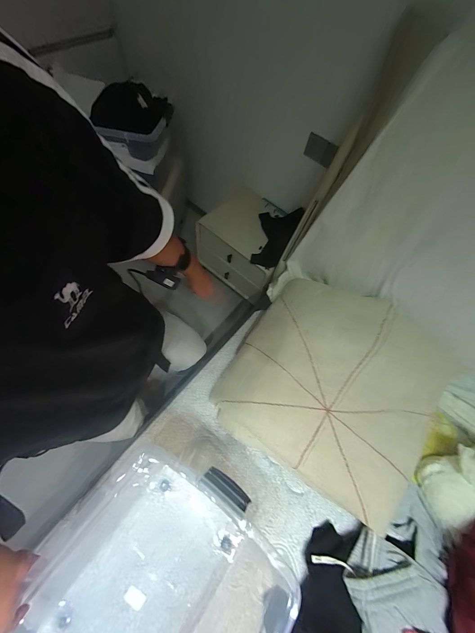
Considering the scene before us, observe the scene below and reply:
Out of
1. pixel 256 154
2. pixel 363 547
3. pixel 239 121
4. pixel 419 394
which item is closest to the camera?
pixel 363 547

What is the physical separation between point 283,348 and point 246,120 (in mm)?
967

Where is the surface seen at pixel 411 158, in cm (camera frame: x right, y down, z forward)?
(50.4, -45.8, 72.7)

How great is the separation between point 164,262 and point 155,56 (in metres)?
1.159

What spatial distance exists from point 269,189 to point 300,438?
1187 mm

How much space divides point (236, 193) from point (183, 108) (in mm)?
455

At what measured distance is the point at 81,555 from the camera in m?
0.678

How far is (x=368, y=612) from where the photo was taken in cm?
61.3

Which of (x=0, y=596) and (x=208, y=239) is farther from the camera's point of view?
(x=208, y=239)

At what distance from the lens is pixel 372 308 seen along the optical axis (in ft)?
2.735

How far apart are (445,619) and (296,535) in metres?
0.382

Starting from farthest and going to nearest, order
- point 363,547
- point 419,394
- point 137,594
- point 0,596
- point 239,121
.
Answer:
point 239,121 > point 419,394 > point 363,547 > point 137,594 > point 0,596

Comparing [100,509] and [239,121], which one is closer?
[100,509]

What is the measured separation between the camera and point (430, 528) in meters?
0.785

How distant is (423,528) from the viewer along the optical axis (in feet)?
2.552

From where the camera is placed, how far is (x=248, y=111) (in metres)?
1.015

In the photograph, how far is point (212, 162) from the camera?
4.539 ft

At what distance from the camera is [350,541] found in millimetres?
753

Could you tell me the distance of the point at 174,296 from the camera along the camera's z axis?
1514 millimetres

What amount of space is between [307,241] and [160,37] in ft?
3.219

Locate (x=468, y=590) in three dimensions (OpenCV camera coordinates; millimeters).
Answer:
(588, 698, 641)

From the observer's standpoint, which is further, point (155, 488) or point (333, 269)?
point (333, 269)

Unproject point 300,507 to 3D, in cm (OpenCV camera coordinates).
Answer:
(19.6, 59.8, 78.6)
